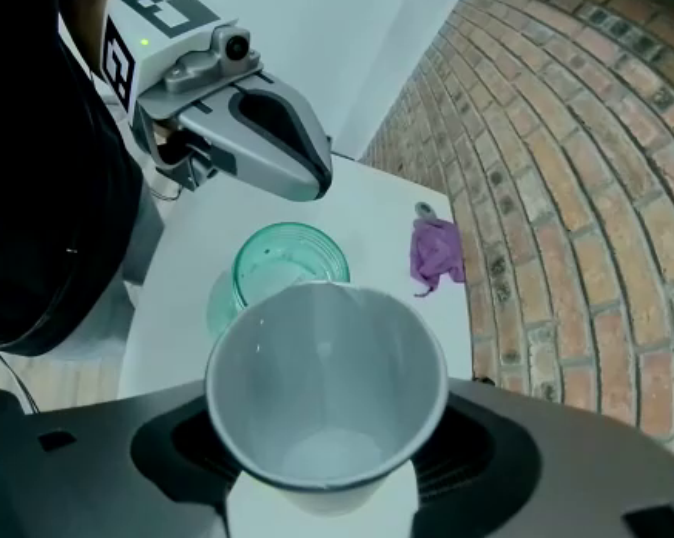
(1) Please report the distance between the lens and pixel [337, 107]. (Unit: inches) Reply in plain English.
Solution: The camera is separated from pixel [337, 107] by 48.4 inches.
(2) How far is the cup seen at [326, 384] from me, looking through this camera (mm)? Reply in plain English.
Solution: The cup seen at [326, 384] appears at a camera distance of 104 millimeters.
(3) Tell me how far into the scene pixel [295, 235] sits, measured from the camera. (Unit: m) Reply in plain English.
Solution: In camera coordinates, pixel [295, 235] has a depth of 0.137 meters.
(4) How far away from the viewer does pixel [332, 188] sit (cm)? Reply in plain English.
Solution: The range from the camera to pixel [332, 188] is 47.0 centimeters.
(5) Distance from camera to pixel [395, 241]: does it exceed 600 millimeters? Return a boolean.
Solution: false
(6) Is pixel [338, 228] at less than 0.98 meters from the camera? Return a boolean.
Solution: true
